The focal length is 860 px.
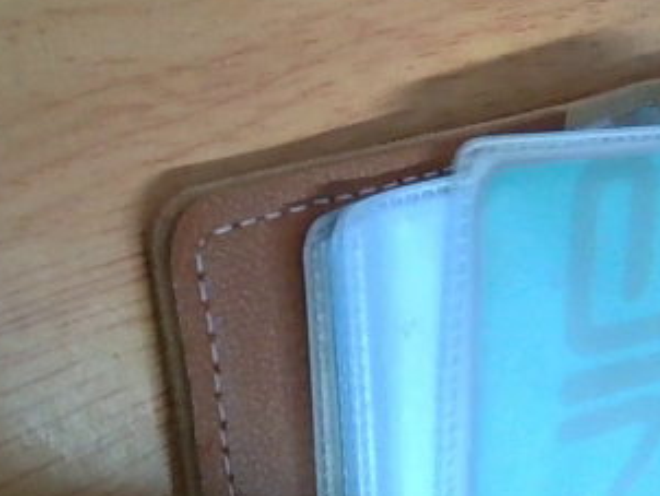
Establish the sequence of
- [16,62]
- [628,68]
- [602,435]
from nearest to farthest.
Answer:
1. [16,62]
2. [602,435]
3. [628,68]

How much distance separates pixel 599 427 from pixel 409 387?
33 mm

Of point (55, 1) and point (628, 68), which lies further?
point (628, 68)

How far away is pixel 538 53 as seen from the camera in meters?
0.112

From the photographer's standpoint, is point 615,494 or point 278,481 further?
point 615,494

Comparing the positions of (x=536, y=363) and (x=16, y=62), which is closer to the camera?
(x=16, y=62)

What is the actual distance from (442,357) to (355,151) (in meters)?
0.023

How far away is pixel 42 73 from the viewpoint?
0.218ft

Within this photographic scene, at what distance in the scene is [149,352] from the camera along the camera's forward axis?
7.6cm

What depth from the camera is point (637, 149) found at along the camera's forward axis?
0.334 feet

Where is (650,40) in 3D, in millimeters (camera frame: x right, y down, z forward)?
(49, -31, 133)

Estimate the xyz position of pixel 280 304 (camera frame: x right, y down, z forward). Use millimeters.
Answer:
(-5, 6, 81)

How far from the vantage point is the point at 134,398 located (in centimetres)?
7.6

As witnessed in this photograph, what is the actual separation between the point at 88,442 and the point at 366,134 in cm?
4.2

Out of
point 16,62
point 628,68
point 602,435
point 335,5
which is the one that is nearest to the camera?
point 16,62

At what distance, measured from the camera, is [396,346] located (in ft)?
0.285

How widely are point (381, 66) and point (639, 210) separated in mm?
37

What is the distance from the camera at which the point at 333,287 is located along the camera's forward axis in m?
0.082

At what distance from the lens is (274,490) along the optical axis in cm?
8.5

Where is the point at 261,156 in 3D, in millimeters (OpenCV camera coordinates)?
(-6, -9, 83)

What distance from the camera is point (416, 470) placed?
0.300ft

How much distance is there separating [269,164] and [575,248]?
0.038 metres
